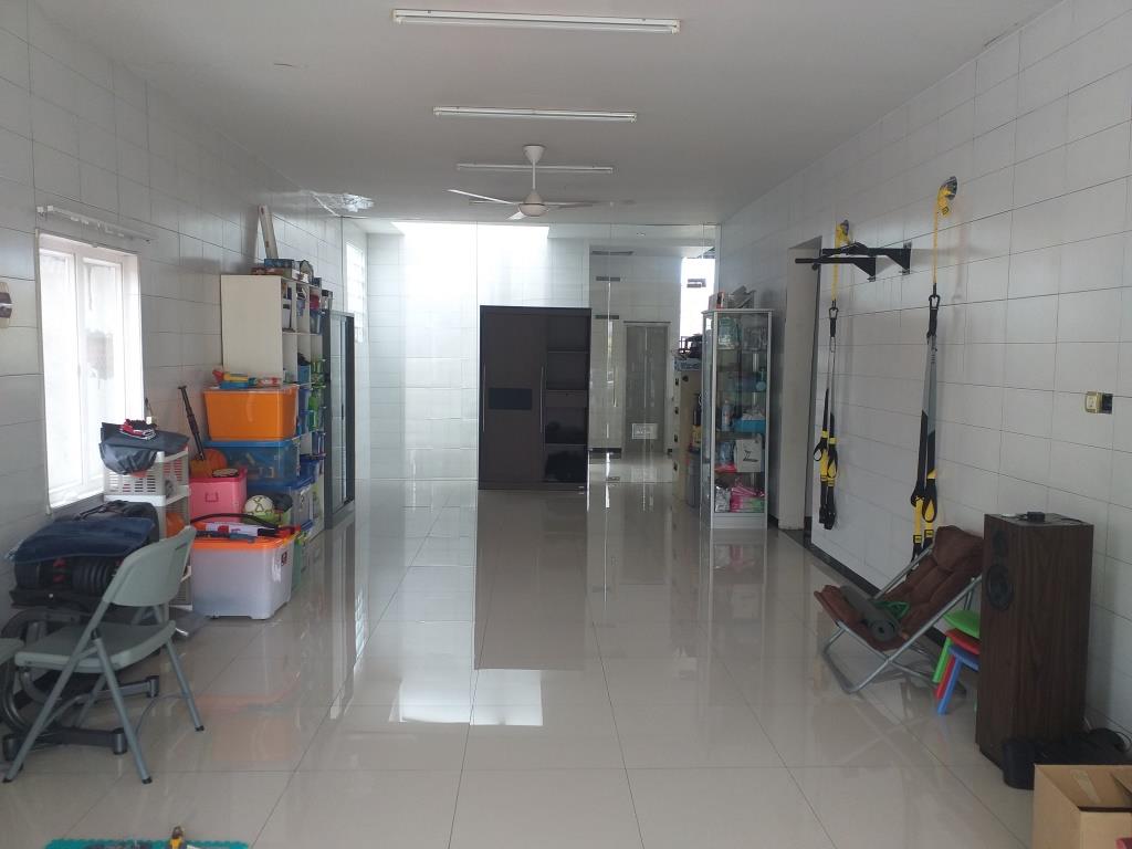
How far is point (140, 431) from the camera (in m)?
4.323
